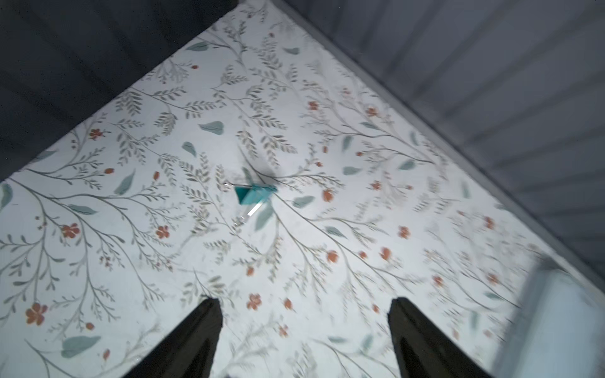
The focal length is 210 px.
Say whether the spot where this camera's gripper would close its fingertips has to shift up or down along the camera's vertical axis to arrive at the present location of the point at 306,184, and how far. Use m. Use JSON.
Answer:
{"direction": "up", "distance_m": 0.056}

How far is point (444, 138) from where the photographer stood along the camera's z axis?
1.202ft

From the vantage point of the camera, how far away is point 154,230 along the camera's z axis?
0.792ft

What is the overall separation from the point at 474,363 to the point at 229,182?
0.257m

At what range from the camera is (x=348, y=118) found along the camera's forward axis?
1.046 feet

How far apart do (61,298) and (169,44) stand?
32.1 centimetres

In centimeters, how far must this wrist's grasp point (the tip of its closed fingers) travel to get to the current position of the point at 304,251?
17.2

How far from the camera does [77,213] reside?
0.232 m

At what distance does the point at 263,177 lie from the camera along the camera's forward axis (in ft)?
0.909

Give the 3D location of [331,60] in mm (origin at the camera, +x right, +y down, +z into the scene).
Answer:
(46, -191, 337)

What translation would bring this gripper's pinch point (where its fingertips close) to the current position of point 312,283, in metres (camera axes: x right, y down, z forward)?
(0.012, 0.058, 0.163)

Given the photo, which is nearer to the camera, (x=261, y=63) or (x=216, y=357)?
(x=216, y=357)

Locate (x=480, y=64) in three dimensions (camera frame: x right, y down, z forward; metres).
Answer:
(0.222, -0.145, 0.264)

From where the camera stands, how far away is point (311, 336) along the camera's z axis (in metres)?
0.245

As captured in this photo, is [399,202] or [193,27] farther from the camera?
[193,27]

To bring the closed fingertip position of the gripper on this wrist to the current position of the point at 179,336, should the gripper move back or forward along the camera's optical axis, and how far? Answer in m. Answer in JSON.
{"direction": "back", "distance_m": 0.024}

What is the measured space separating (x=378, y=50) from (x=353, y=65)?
0.042 metres

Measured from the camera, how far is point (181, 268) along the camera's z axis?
238 mm

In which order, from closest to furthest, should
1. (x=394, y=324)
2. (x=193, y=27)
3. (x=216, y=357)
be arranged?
(x=394, y=324), (x=216, y=357), (x=193, y=27)

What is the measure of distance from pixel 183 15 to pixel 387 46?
0.989 ft

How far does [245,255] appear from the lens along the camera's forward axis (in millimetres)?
252

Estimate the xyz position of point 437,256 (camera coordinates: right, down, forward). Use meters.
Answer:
(0.187, 0.088, 0.294)

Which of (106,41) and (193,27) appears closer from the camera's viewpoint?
(106,41)

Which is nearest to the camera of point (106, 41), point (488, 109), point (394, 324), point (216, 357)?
point (394, 324)

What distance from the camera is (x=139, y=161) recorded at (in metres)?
0.255

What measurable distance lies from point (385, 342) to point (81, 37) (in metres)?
0.473

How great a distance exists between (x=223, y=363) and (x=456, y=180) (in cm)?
38.4
